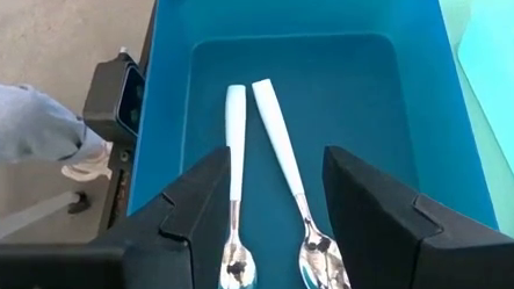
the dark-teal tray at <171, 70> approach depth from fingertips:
17 centimetres
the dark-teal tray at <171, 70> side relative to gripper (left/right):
left
